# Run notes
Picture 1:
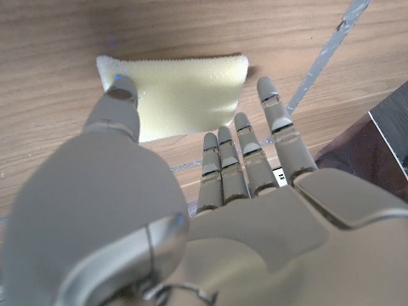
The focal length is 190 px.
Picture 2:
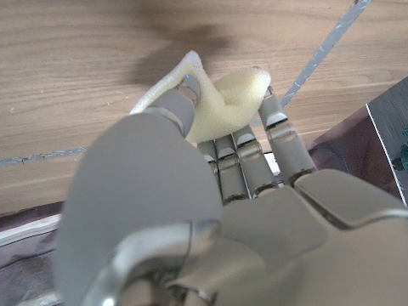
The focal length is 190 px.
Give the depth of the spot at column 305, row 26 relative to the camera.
6.6 inches
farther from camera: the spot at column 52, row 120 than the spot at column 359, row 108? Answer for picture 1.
No
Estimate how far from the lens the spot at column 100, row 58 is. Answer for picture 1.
4.7 inches
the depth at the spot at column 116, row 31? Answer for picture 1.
4.4 inches
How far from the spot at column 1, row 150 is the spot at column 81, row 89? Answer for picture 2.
6.2 inches
